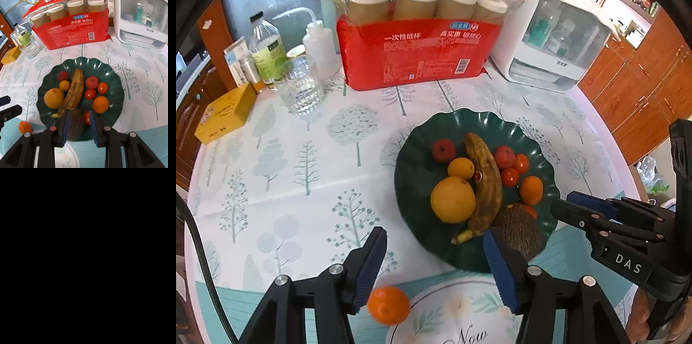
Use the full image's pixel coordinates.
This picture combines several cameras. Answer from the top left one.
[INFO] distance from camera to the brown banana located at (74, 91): 21 cm
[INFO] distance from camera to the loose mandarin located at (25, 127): 19 cm
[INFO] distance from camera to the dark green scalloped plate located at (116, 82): 22 cm
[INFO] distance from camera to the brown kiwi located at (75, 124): 15 cm
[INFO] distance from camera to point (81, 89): 22 cm
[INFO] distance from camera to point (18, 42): 41 cm
